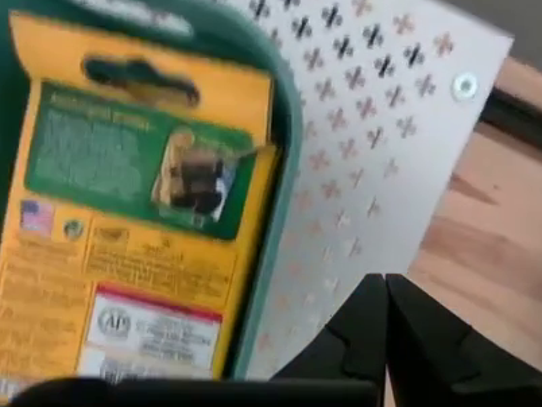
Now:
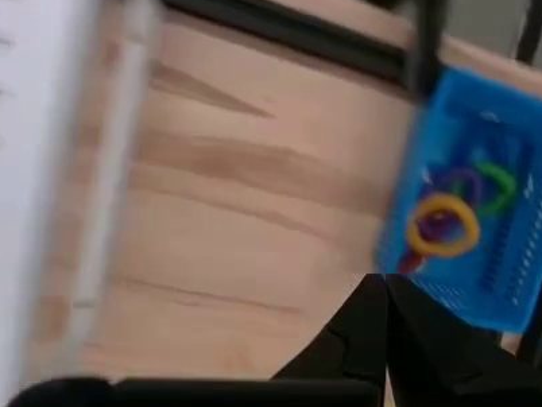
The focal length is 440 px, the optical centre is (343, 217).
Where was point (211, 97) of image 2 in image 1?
[445, 179]
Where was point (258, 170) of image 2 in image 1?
[473, 252]
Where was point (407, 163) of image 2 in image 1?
out of view
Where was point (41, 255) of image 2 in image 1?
hidden
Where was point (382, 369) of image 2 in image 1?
on the gripper
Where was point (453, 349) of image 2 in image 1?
on the gripper
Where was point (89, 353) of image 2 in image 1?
hidden
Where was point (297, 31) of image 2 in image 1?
out of view
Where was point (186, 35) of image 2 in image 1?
hidden
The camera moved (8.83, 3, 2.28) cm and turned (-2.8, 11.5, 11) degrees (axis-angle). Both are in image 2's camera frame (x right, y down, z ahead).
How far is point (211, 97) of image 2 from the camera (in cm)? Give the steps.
Match in image 1: (445, 179)
Lens distortion: small
Corrected for the turn = (445, 179) rotated by (2.8, -11.5, -11) degrees = (345, 148)
Disparity in x = 345 − 211 = 134 px
Pixels from centre = 345 − 343 = 2 px
Depth = (focal length × move right − pixels from centre × move ahead) ÷ disparity = (440 × 8.83 − 2 × 2.28) ÷ 134 = (3885.2 − 4.56) ÷ 134 = 3880.64 ÷ 134 = 29.0 cm
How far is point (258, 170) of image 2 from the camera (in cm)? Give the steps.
Match in image 1: (473, 252)
Lens distortion: small
Corrected for the turn = (473, 252) rotated by (2.8, -11.5, -11) degrees = (384, 213)
Disparity in x = 384 − 258 = 126 px
Pixels from centre = 384 − 343 = 41 px
Depth = (focal length × move right − pixels from centre × move ahead) ÷ disparity = (440 × 8.83 − 41 × 2.28) ÷ 126 = (3885.2 − 93.48) ÷ 126 = 3791.72 ÷ 126 = 30.1 cm
